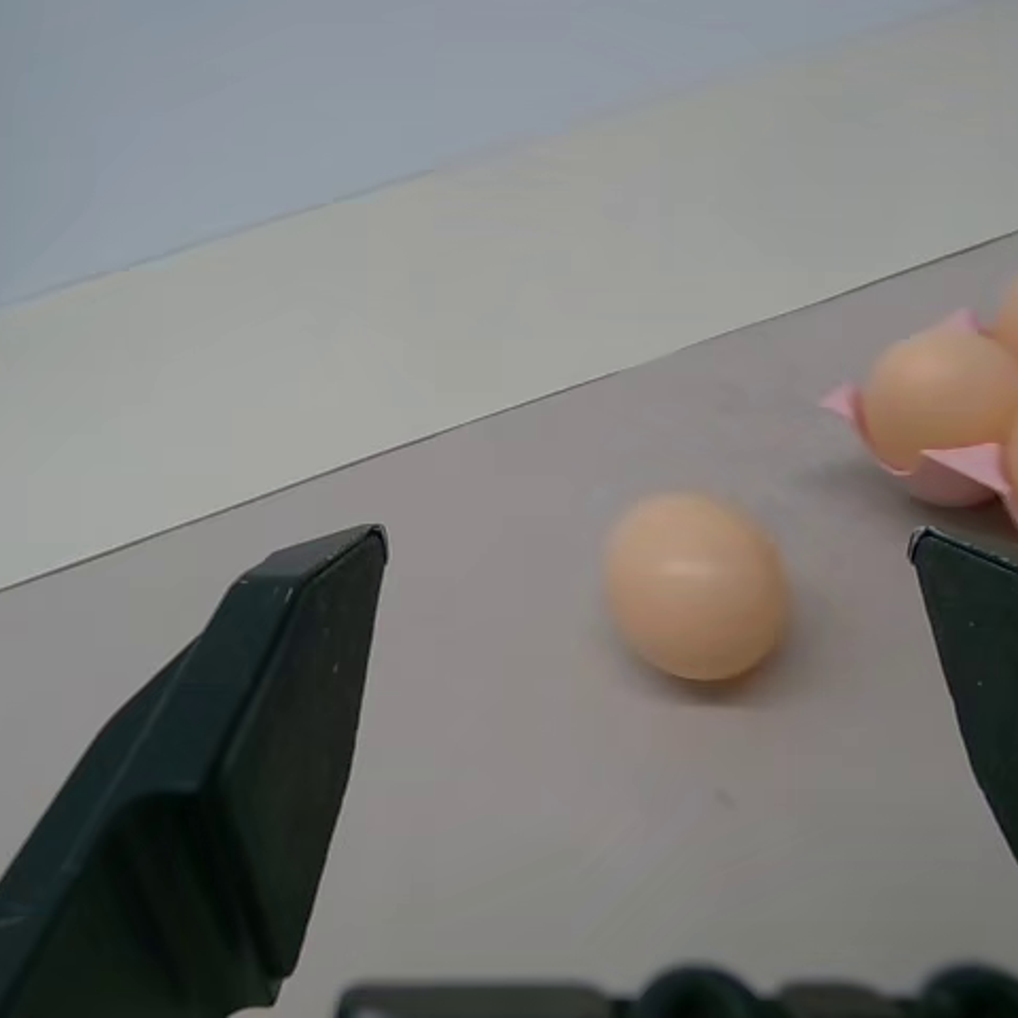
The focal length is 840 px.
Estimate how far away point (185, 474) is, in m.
0.337
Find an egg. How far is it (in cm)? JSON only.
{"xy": [692, 588], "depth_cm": 17.6}
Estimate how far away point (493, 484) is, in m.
0.277
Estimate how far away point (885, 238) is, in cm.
36.3
